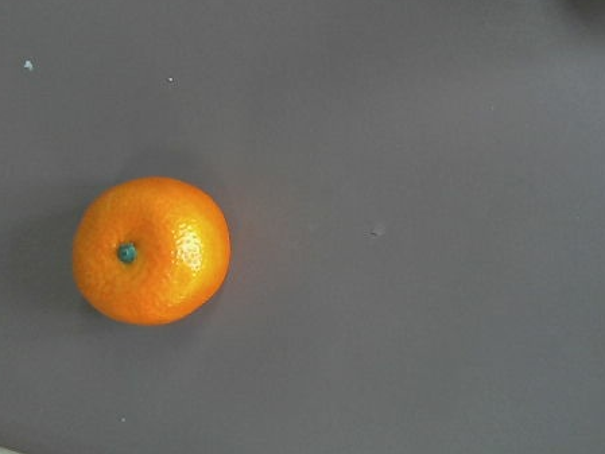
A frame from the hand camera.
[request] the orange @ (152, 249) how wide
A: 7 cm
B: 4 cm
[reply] A
